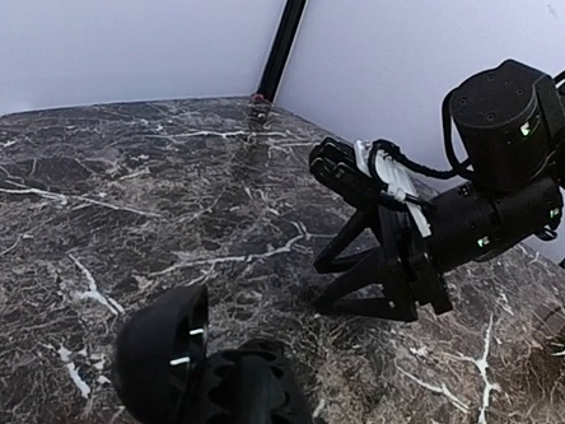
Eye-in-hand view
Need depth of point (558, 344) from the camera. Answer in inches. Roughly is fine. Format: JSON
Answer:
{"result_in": 17}
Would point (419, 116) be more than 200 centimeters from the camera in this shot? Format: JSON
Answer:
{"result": false}
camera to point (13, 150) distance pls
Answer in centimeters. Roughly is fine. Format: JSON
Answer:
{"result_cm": 40}
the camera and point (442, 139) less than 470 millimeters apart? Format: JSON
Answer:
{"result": false}
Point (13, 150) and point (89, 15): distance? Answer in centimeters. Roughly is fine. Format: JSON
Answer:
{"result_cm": 25}
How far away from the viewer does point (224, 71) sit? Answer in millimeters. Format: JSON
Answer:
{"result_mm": 842}
